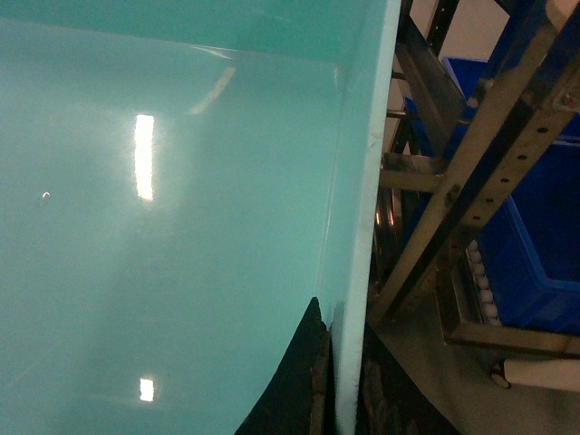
How far does the spot at pixel (294, 216) lie from the point of view of this shot? [cm] Reply in plain English.
=> Maybe 18.0 centimetres.
how far away is the spot at pixel (147, 93) from the camera in this shot
[cm] Reply in plain English.
=> 19.3 centimetres.
What's the camera depth reading for the spot at pixel (124, 69)? [cm] Reply in plain English.
=> Roughly 19.6 centimetres from the viewpoint.
How far is the spot at pixel (67, 266) from where the picture was taken? [cm] Reply in plain English.
=> Around 17.4 centimetres.
What distance is the spot at pixel (195, 135) from the camera at? [cm] Reply in plain English.
=> Roughly 18.9 centimetres from the viewpoint.
